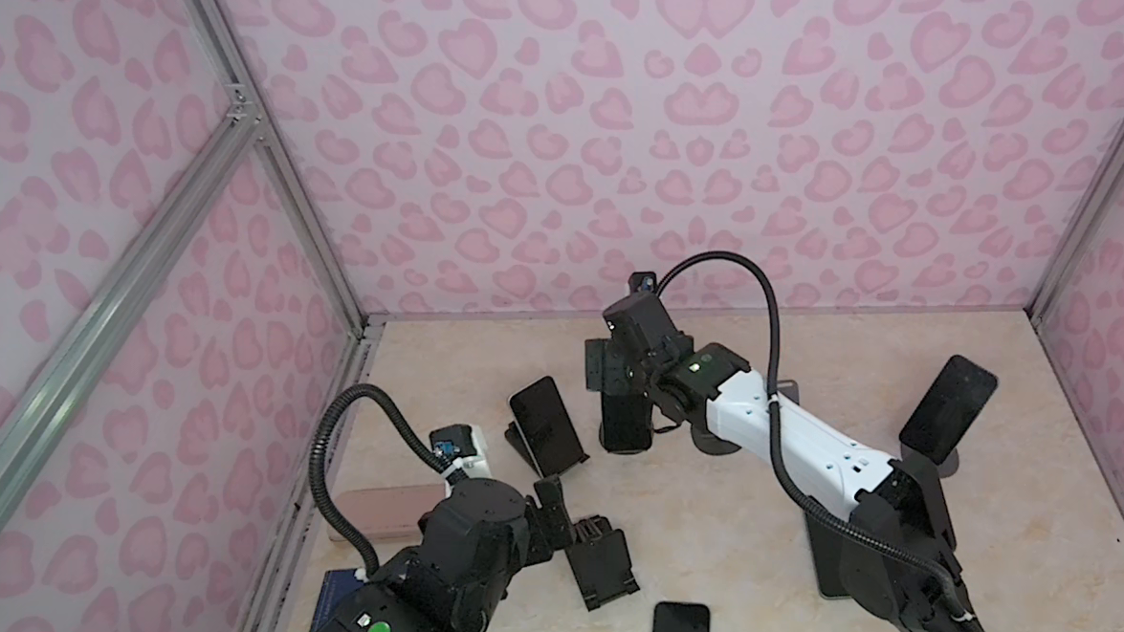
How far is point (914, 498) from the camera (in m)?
0.638
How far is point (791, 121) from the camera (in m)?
1.002
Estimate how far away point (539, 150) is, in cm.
102.5
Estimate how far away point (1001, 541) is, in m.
0.963
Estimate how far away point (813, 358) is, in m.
1.180
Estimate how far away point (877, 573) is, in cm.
59.7
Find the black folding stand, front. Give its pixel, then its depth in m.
(600, 581), 0.895 m
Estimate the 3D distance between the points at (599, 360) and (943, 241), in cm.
63.4
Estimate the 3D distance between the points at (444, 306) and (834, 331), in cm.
67.4
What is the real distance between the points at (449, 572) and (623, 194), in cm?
71.2
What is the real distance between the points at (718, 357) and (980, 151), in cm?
59.9
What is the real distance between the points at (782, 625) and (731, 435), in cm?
33.3
